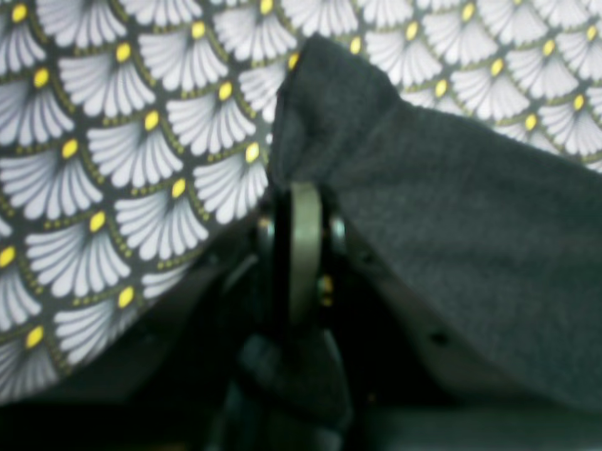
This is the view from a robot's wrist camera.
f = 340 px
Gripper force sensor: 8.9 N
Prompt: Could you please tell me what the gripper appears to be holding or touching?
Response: A piece of dark fabric

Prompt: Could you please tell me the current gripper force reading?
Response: 8.9 N

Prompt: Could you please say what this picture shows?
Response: A close-up view shows a dark grey cloth at the blurry gripper, lying over a dark surface decorated with white fans and yellow dots.

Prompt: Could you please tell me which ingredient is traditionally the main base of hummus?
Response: Chickpeas

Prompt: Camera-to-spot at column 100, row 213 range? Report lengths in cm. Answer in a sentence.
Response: It's roughly 11.4 cm from the lens.

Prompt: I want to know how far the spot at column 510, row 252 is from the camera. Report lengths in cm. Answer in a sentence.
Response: It's about 12.6 cm away.

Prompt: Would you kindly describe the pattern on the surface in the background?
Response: White fan shapes with yellow dots

